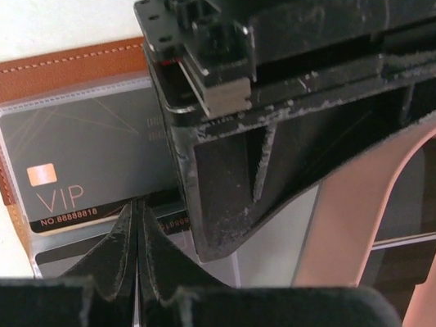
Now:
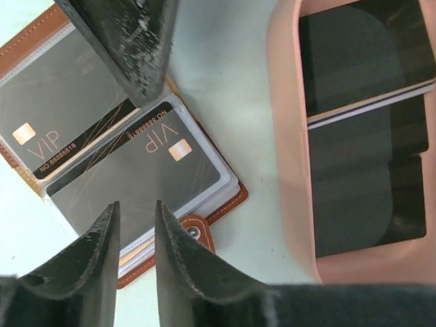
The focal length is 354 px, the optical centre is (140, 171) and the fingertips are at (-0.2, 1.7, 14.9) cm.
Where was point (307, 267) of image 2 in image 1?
out of view
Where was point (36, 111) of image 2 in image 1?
[70, 156]
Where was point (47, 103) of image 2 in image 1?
[88, 152]
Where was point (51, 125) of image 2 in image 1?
[80, 179]
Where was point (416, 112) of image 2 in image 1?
[428, 251]
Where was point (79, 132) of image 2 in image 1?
[110, 200]
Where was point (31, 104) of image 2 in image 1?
[69, 145]
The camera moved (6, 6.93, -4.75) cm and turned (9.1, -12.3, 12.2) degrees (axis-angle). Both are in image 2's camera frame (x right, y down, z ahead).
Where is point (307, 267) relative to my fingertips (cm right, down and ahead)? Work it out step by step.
Match in image 1: out of view, so can't triangulate
Estimated depth ≈ 19.4 cm
Right of the camera = (x - centre x) * depth / focal length = (307 - 140) * 19.4 / 354 = 9.2 cm
Down from the camera = (y - centre y) * depth / focal length = (267 - 171) * 19.4 / 354 = 5.3 cm
Offset = (right, down, depth) - fingertips = (9.2, 5.3, 19.4) - (-0.2, 1.7, 14.9) = (9.4, 3.6, 4.5) cm
If I closed now, would that point be between the fingertips? no
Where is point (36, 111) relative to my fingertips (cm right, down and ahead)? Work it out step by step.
Match in image 1: (70, 156)
Lens distortion: small
Without the rotation = (70, 156) rotated by (-9.1, 12.3, -12.2) degrees = (151, 219)
Shift in x = 151 - 36 = 115 px
Pixels from centre = 151 - 140 = 11 px
Depth = (focal length * move right - pixels from centre * move ahead) / shift = (354 * 6 - 11 * (-4.75)) / 115 = (2124 - (-52.25)) / 115 = 2176.25 / 115 = 18.9 cm
Right of the camera = (x - centre x) * depth / focal length = (36 - 140) * 18.9 / 354 = -5.6 cm
Down from the camera = (y - centre y) * depth / focal length = (111 - 171) * 18.9 / 354 = -3.2 cm
Offset = (right, down, depth) - fingertips = (-5.6, -3.2, 18.9) - (-0.2, 1.7, 14.9) = (-5.4, -4.9, 4.0) cm
If I closed now, would that point be between the fingertips? no
